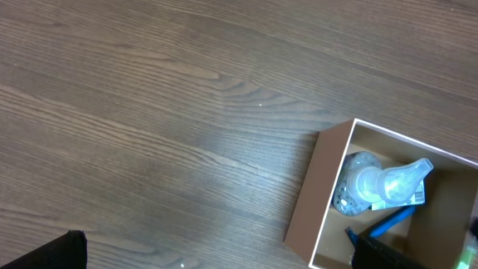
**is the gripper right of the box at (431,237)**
no

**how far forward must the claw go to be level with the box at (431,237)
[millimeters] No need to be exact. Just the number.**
215

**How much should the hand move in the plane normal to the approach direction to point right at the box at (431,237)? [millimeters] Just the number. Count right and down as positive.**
(296, 204)

